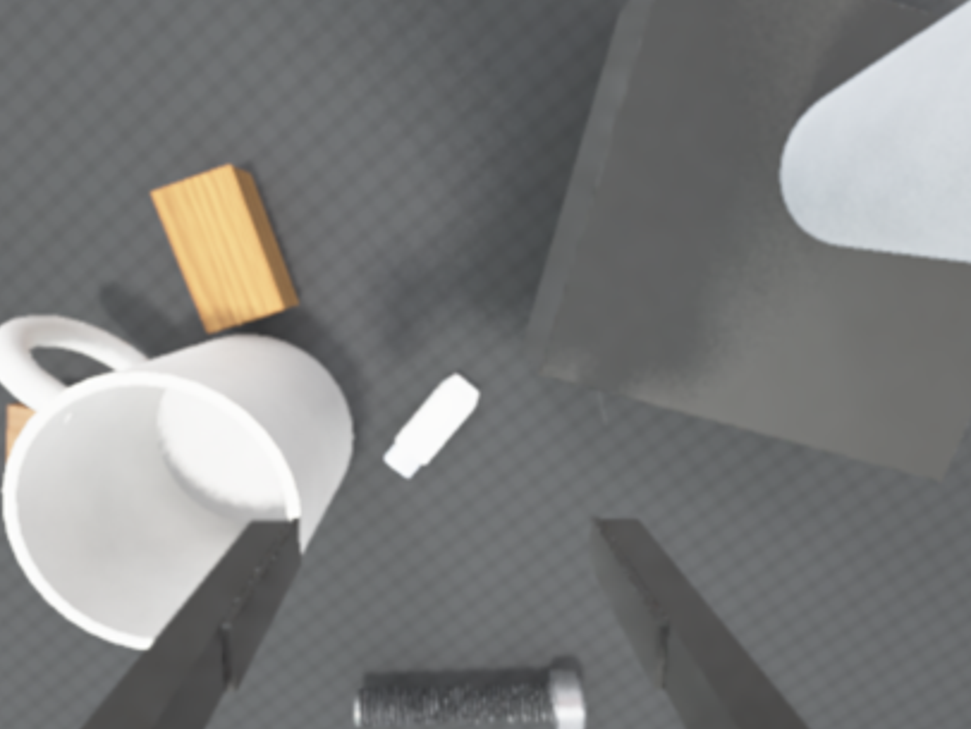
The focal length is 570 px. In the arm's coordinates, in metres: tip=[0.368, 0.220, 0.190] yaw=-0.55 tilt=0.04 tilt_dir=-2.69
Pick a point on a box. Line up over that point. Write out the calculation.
Box: pixel (728, 247)
Where the gripper would land: (451, 405)
Error right in the image: about 0.086 m
Error up in the image: about 0.062 m
Image right, in the arm's axes = (cos(yaw), sin(yaw)) = (cos(-0.55), sin(-0.55)) = (0.853, -0.523)
Image up, in the arm's axes = (-sin(yaw), cos(yaw)) = (0.523, 0.853)
Move = error right * image right + error up * image up = 0.086 * (0.853, -0.523) + 0.062 * (0.523, 0.853) = (0.106, 0.008) m
Target = tip + move = (0.368, 0.220) + (0.106, 0.008) = (0.474, 0.228) m
Distance to move = sqrt(0.106^2 + 0.008^2) = 0.106 m
Lined up before the move (within 0.02 m)? 0.106 >= 0.02, so no
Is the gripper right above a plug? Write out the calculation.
Plug: pixel (431, 424)
Where the gripper would land: (451, 405)
Error right in the image: about -0.008 m
Error up in the image: about -0.008 m
Image right, in the arm's axes = (cos(yaw), sin(yaw)) = (cos(-0.55), sin(-0.55)) = (0.853, -0.523)
Image up, in the arm's axes = (-sin(yaw), cos(yaw)) = (0.523, 0.853)
Move = error right * image right + error up * image up = -0.008 * (0.853, -0.523) + (-0.008) * (0.523, 0.853) = (-0.011, -0.003) m
Target = tip + move = (0.368, 0.220) + (-0.011, -0.003) = (0.357, 0.217) m
Distance to move = sqrt((-0.011)^2 + (-0.003)^2) = 0.011 m
Lined up (within 0.02 m)? 0.011 < 0.02, so yes
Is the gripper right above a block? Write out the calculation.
Block: pixel (226, 247)
Where the gripper would land: (451, 405)
Error right in the image: about -0.084 m
Error up in the image: about 0.062 m
Image right, in the arm's axes = (cos(yaw), sin(yaw)) = (cos(-0.55), sin(-0.55)) = (0.853, -0.523)
Image up, in the arm's axes = (-sin(yaw), cos(yaw)) = (0.523, 0.853)
Move = error right * image right + error up * image up = -0.084 * (0.853, -0.523) + 0.062 * (0.523, 0.853) = (-0.039, 0.097) m
Target = tip + move = (0.368, 0.220) + (-0.039, 0.097) = (0.329, 0.317) m
Distance to move = sqrt((-0.039)^2 + 0.097^2) = 0.105 m
Lined up (within 0.02 m)? 0.105 >= 0.02, so no
